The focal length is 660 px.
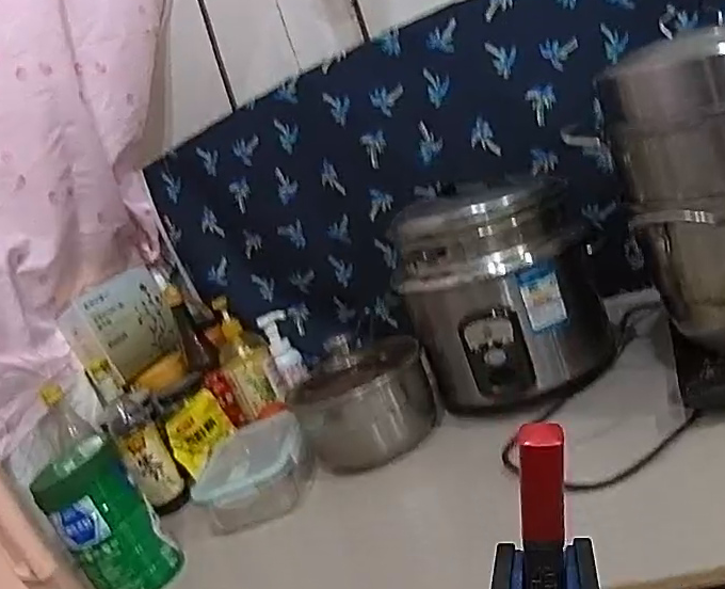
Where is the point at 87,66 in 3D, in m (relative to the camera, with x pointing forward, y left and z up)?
(1.040, 0.497, 0.401)

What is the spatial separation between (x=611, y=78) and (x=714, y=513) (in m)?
0.427

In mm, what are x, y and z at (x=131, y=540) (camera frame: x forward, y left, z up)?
(711, 286, -269)

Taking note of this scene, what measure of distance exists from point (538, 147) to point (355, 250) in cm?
35.5

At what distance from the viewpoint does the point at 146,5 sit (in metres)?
1.129

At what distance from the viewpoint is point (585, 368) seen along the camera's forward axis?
760mm

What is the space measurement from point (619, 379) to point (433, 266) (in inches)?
10.48

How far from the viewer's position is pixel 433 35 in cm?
93.0

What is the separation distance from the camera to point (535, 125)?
0.918 meters

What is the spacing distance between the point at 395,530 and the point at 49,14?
38.05 inches

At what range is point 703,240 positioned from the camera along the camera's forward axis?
1.807ft

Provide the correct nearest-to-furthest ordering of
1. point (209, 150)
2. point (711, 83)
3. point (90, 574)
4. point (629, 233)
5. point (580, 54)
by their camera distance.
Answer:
point (711, 83)
point (90, 574)
point (580, 54)
point (629, 233)
point (209, 150)

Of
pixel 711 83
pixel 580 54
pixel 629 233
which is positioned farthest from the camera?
pixel 629 233

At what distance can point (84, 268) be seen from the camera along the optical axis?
1089 mm

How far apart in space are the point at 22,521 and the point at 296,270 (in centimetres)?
69.0

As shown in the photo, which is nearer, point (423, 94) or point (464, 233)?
point (464, 233)

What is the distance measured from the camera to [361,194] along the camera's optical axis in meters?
1.067

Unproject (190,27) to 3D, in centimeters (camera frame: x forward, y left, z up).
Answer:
(119.4, 36.0, 52.0)

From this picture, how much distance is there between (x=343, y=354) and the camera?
828mm

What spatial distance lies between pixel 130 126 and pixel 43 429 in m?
0.543

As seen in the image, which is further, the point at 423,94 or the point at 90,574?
the point at 423,94

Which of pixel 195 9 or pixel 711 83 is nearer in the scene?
pixel 711 83

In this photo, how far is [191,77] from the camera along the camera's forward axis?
1.223 metres
